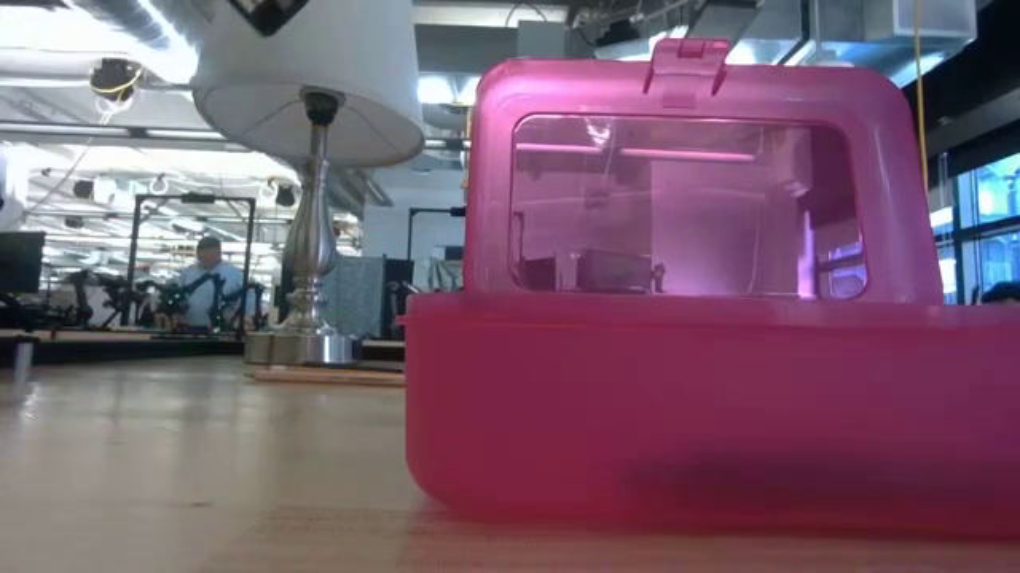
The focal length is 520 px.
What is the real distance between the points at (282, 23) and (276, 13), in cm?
0.6
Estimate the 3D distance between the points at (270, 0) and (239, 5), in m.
0.03
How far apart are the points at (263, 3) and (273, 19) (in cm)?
1.5
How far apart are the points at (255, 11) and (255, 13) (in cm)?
0.1
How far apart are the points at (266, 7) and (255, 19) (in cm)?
2.1
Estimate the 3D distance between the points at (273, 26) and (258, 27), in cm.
0.9
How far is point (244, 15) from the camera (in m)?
0.32
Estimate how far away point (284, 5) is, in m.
0.33
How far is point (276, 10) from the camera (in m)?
0.34
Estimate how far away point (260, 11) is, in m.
0.34
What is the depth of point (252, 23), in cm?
32.5
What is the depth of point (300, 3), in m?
0.34
